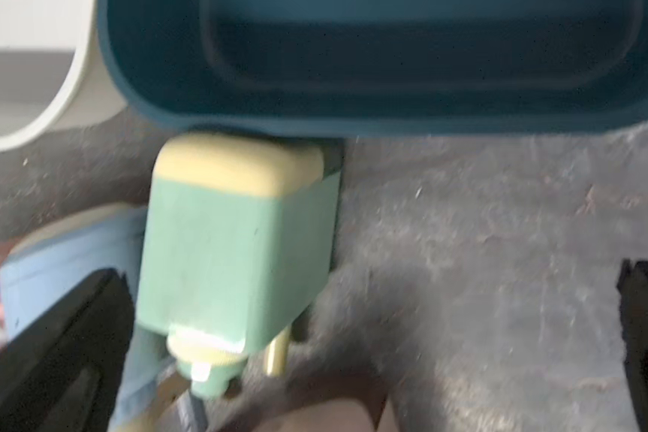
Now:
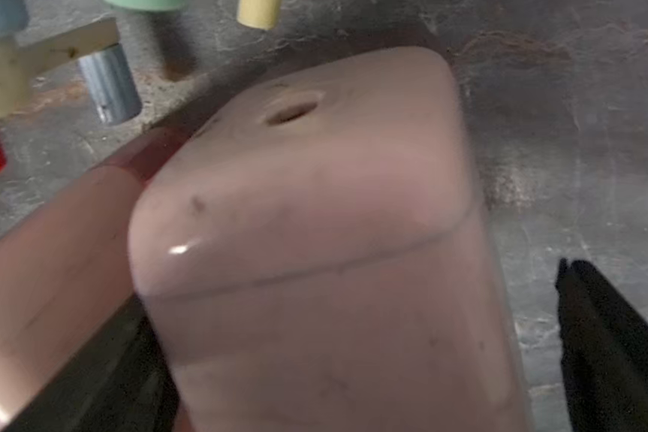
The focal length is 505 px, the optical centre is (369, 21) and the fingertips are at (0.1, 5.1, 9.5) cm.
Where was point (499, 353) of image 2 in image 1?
out of view
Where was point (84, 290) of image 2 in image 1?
out of view
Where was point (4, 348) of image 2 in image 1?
out of view
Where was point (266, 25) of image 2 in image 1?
[278, 374]
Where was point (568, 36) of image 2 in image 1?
[461, 373]
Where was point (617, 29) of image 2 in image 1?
[489, 367]
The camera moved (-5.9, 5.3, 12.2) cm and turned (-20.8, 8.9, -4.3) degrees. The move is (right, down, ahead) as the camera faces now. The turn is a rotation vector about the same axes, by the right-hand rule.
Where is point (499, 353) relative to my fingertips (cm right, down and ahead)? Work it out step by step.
In image 1: out of view, so can't triangulate
Depth by eye ≈ 7.1 cm
Right of the camera ≈ 1.8 cm
Down from the camera ≈ 4.4 cm
From the fingertips = (right, down, depth) - fingertips = (1.8, 4.4, 7.1) - (0.1, 5.1, 9.5) = (1.7, -0.7, -2.4) cm
If I closed now, would that point be between the fingertips? maybe
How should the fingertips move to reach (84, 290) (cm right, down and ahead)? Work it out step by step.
In image 1: out of view, so can't triangulate
Depth by eye ≈ 9.7 cm
Right of the camera ≈ -5.5 cm
Down from the camera ≈ 4.9 cm
From the fingertips = (right, down, depth) - fingertips = (-5.5, 4.9, 9.7) - (0.1, 5.1, 9.5) = (-5.6, -0.2, 0.2) cm
If I closed now, would that point be between the fingertips? no
